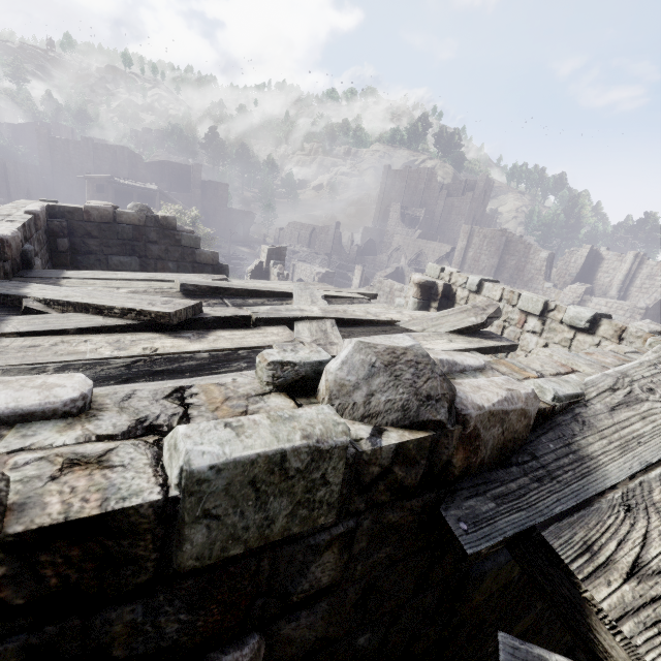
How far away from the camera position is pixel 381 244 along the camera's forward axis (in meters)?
70.7

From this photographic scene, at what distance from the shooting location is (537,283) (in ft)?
114

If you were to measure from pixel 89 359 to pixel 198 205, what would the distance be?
5769cm

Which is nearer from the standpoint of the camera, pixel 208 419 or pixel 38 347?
pixel 208 419

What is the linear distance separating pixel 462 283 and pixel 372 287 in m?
18.0

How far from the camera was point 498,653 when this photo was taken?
1.12 m

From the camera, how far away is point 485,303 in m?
5.44

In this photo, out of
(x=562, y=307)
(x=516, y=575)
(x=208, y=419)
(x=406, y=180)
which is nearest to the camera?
(x=208, y=419)

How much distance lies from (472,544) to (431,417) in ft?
1.84

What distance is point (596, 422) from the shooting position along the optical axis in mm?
1938

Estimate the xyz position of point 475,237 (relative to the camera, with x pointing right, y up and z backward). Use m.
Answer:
(17.93, 11.55, -40.84)

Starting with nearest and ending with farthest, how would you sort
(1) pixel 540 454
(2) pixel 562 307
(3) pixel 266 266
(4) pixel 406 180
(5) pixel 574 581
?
(5) pixel 574 581
(1) pixel 540 454
(2) pixel 562 307
(3) pixel 266 266
(4) pixel 406 180

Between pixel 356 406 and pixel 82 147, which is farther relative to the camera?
pixel 82 147

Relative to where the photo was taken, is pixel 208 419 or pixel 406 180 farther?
pixel 406 180

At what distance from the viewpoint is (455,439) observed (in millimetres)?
1461

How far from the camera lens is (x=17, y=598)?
2.41ft

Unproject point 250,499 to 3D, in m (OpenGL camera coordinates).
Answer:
(-0.23, -0.48, -0.95)

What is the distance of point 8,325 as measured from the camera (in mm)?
3102

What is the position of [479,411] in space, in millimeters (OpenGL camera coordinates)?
(661, -359, -1464)

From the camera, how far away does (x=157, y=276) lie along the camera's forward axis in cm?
629

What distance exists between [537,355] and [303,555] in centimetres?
273

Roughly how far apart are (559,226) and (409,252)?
39.3 meters

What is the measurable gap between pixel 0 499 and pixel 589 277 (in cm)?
4958
